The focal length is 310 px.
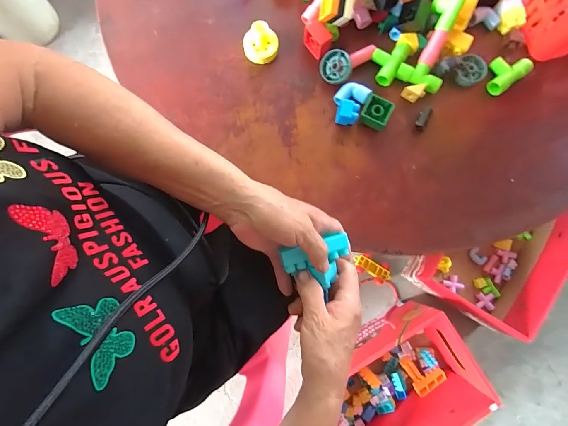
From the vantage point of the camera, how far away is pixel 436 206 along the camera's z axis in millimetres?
390

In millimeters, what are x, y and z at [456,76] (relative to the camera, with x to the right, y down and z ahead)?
(231, -182, 414)

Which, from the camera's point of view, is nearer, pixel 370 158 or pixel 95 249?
pixel 95 249

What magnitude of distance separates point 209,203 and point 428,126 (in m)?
0.305

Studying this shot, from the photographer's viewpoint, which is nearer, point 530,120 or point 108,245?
point 108,245

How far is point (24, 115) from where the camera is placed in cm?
25.0

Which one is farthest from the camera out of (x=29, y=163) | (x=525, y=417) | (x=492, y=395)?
(x=525, y=417)

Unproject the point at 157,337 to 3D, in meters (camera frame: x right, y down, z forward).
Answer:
(-0.099, 0.098, 0.242)

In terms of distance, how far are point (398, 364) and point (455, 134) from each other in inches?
28.92

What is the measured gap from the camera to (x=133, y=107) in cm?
26.6

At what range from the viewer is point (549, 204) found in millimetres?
403

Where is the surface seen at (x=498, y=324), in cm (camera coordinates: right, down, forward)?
(54.3, 28.3, 78.6)

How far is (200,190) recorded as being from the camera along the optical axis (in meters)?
0.275

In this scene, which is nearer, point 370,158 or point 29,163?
point 29,163

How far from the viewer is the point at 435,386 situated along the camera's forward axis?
858mm

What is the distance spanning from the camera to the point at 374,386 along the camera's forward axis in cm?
85.1

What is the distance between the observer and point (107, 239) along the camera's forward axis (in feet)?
0.859

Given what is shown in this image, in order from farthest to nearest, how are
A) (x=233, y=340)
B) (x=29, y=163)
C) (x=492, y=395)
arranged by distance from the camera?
(x=492, y=395)
(x=233, y=340)
(x=29, y=163)

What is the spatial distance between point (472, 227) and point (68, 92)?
1.459 ft

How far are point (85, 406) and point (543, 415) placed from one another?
131.1 cm

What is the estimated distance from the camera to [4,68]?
0.750ft

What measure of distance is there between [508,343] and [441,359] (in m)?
0.246

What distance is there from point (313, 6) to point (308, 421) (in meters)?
0.459
